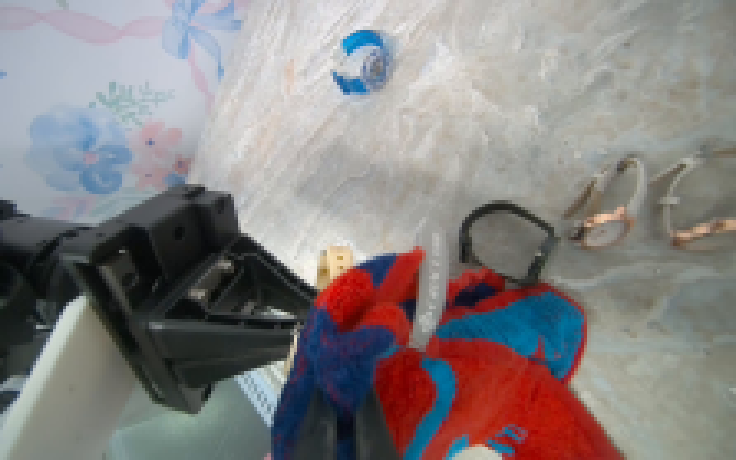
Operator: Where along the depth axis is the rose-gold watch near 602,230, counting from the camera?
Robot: 19.2 cm
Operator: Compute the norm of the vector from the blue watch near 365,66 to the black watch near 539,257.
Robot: 25.5 cm
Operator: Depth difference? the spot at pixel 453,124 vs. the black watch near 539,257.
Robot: 8.5 cm
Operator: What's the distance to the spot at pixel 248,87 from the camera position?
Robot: 47.6 cm
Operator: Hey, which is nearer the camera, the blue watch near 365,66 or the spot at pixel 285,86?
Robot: the blue watch near 365,66
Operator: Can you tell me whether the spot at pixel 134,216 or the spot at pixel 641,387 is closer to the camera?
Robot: the spot at pixel 134,216
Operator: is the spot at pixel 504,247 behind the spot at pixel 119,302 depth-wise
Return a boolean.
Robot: true
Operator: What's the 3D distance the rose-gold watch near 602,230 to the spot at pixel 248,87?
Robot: 53.2 cm
